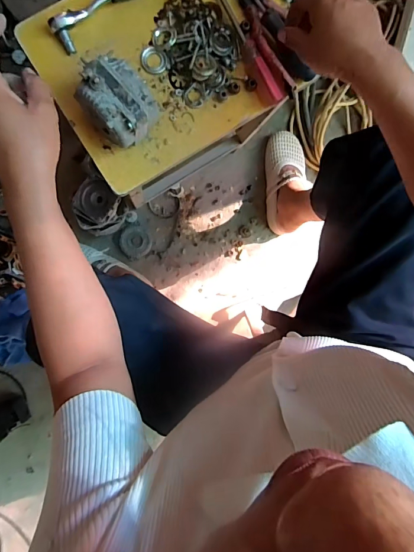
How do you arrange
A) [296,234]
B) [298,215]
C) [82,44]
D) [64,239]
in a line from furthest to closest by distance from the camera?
1. [296,234]
2. [298,215]
3. [82,44]
4. [64,239]

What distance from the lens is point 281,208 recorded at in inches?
34.58

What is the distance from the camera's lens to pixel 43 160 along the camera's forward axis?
338mm

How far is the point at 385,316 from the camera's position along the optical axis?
51.8 centimetres

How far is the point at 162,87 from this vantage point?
474 millimetres

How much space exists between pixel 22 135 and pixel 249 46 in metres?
0.314

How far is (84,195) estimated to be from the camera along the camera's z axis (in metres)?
0.766

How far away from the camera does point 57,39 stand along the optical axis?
1.440ft

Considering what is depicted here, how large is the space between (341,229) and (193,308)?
1.662ft

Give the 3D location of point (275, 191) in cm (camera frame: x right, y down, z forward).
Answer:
(16.9, -20.9, 89.0)

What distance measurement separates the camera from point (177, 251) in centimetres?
92.6

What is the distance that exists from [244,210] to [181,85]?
0.488 meters

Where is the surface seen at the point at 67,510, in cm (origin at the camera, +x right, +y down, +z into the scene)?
(-9.6, 16.0, 24.7)

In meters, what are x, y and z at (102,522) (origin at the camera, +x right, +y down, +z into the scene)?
(-0.068, 0.160, 0.235)

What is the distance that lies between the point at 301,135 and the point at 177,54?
1.804ft

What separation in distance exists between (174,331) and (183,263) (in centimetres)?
43.3

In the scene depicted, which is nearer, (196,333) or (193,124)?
(193,124)

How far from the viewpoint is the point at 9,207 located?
33.9cm

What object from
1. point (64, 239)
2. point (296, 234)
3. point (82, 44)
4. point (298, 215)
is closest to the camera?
point (64, 239)

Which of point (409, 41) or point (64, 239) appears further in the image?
point (409, 41)

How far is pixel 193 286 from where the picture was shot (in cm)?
94.0

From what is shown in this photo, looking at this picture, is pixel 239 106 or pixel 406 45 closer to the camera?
pixel 239 106

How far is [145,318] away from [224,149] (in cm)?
51.5
